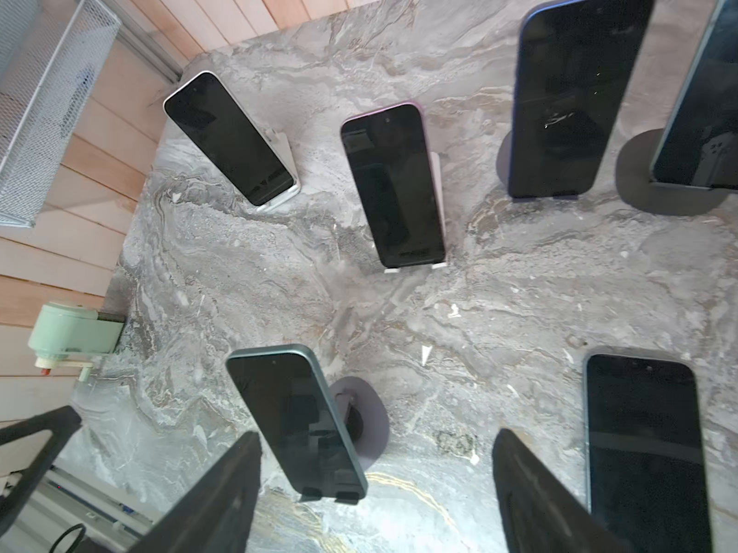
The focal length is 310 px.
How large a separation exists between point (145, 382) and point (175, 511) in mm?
483

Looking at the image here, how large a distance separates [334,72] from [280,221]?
0.770 feet

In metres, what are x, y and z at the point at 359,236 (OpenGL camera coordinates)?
(-0.012, 0.046, -0.378)

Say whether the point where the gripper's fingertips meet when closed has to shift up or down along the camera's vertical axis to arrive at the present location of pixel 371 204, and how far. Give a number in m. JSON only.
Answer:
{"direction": "up", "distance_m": 0.113}

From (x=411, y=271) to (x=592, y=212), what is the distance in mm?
182

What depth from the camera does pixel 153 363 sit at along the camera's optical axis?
45.3 centimetres

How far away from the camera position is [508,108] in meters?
0.35

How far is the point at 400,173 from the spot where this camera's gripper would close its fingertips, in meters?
0.22

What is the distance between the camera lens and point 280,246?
0.42 m

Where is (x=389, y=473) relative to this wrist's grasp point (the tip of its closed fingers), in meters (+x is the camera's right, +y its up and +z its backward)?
(0.019, -0.127, -0.203)

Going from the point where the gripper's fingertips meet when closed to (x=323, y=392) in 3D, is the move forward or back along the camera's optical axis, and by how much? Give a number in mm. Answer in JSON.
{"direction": "forward", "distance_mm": 118}

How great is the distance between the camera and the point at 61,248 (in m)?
0.55

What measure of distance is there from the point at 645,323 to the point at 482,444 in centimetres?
16.7

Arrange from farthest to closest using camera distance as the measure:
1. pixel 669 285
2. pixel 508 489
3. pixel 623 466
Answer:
pixel 669 285, pixel 623 466, pixel 508 489

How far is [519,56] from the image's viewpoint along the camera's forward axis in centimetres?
20.2

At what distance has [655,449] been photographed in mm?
224

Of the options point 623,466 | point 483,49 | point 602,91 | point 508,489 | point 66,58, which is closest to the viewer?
point 508,489

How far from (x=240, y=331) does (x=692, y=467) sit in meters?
0.45

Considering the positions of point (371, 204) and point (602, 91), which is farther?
point (371, 204)

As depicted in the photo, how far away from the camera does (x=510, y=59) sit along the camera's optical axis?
1.183 feet

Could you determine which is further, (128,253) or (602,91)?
(128,253)

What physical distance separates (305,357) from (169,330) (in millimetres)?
358

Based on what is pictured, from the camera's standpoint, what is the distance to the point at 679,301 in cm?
24.7

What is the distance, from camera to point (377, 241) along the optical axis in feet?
1.04

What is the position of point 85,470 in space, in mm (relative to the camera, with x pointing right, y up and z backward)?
(-400, -258, -450)

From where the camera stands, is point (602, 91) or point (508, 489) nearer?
point (508, 489)

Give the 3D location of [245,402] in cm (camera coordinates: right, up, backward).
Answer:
(-9.2, -8.8, -23.6)
